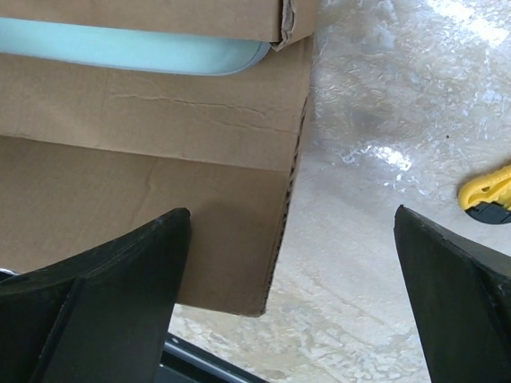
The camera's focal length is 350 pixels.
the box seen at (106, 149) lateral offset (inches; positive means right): -3.9
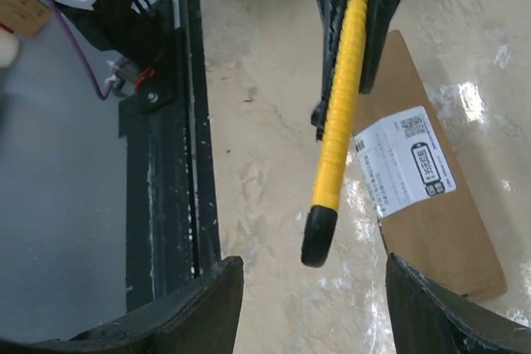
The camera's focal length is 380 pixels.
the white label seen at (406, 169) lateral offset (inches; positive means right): +2.7
